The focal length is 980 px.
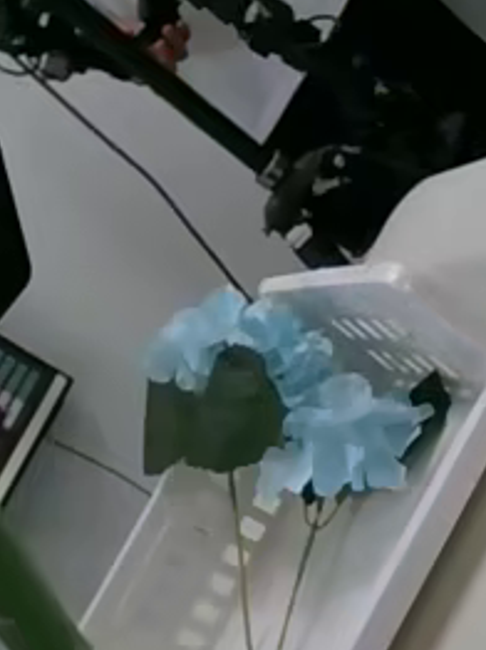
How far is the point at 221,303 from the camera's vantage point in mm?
683

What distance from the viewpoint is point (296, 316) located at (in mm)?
760

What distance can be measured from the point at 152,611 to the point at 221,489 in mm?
110

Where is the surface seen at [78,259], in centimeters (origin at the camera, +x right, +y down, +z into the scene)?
(-37.4, -14.6, 229.2)

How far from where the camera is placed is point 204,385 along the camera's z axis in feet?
2.191

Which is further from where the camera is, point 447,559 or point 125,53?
point 125,53

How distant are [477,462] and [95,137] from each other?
6.144 ft

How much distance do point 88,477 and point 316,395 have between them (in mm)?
1727

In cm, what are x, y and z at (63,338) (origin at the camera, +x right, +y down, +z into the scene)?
(-40.9, 3.5, 228.2)

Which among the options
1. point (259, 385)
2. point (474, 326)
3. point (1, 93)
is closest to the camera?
point (474, 326)

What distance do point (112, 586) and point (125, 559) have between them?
0.075 feet

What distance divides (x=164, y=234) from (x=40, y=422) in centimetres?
53.8

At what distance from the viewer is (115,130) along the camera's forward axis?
2287mm

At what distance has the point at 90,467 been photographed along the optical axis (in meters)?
2.301

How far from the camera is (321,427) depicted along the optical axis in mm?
619

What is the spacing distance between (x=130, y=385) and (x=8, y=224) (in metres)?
2.218

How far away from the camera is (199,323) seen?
2.255 feet

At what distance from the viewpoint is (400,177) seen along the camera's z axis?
44.77 inches

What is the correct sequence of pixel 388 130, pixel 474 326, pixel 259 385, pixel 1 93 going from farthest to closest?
pixel 1 93, pixel 388 130, pixel 259 385, pixel 474 326

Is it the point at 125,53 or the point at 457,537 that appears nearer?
the point at 457,537

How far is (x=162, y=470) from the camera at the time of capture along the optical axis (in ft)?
2.387

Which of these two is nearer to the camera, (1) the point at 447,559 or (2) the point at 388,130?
(1) the point at 447,559

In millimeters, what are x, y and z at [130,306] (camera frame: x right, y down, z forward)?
(-262, -40, 2331)
